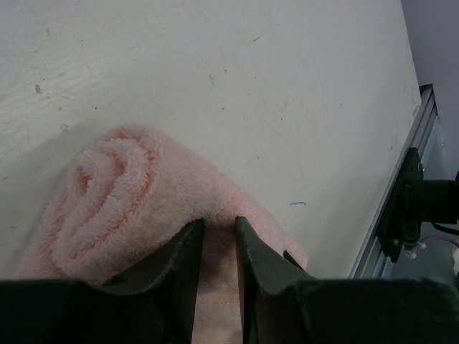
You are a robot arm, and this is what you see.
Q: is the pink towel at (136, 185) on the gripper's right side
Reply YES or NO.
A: NO.
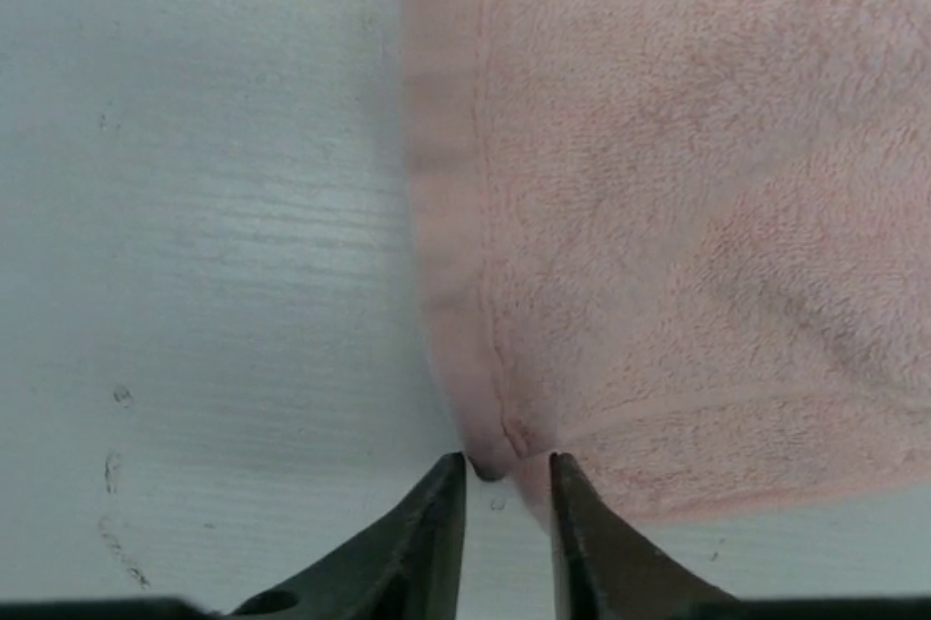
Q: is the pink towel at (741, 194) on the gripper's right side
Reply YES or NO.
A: YES.
